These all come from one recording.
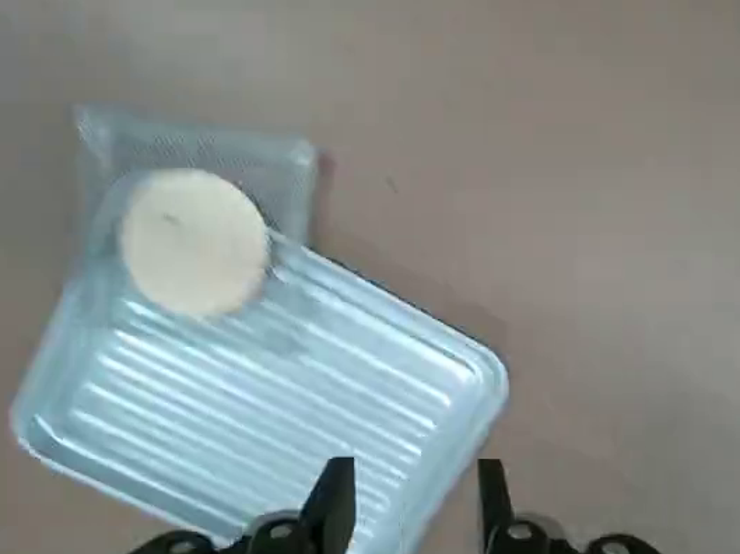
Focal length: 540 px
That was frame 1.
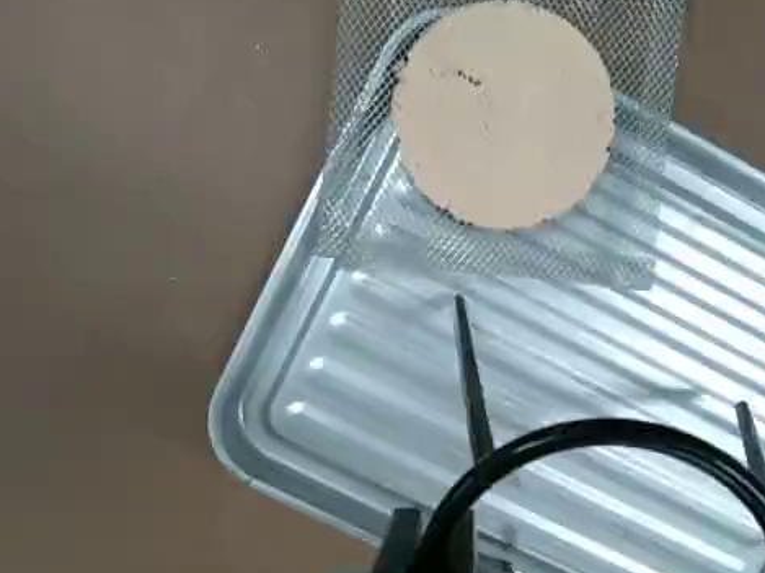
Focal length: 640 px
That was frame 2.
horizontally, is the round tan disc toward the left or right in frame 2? right
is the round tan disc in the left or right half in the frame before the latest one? left
